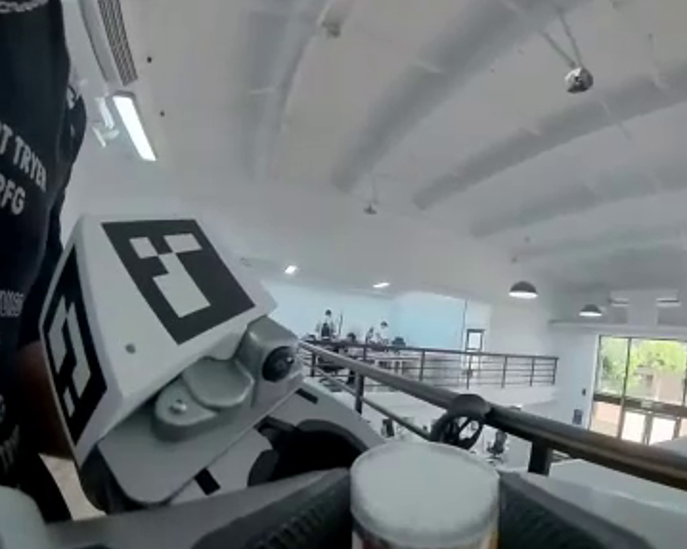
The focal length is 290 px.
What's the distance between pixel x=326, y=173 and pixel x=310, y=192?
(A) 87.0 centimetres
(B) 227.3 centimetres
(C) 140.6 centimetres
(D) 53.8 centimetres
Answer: D
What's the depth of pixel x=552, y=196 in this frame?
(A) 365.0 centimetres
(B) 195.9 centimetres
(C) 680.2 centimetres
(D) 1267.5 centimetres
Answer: A
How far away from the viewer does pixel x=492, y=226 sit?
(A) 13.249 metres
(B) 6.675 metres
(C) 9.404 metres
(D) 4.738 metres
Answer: D
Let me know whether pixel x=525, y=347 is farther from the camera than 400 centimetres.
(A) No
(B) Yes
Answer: B
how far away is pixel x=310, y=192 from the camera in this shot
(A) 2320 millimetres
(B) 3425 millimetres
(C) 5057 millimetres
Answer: C
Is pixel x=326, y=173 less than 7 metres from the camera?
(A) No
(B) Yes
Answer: B
